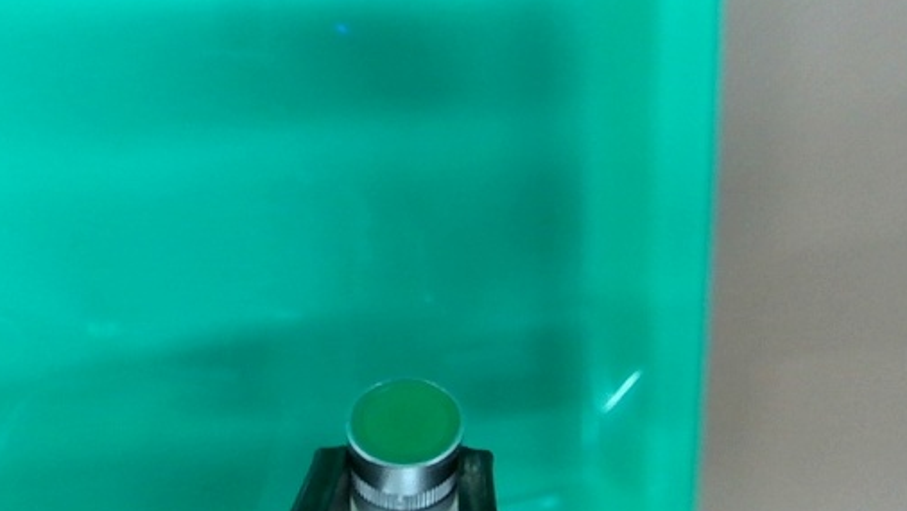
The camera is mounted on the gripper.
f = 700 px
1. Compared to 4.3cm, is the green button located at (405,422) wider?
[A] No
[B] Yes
A
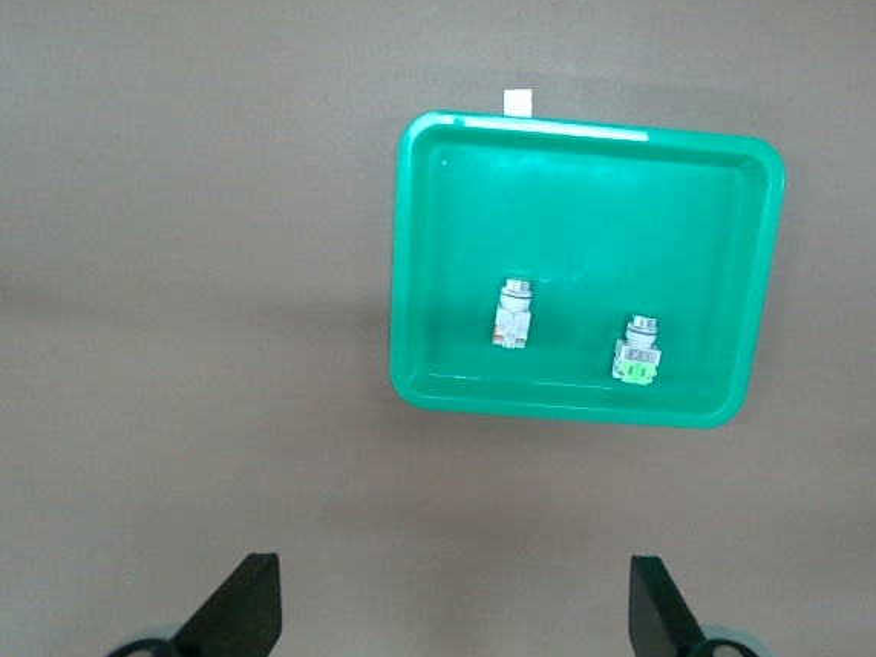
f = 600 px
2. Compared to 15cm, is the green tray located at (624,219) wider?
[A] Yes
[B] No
A
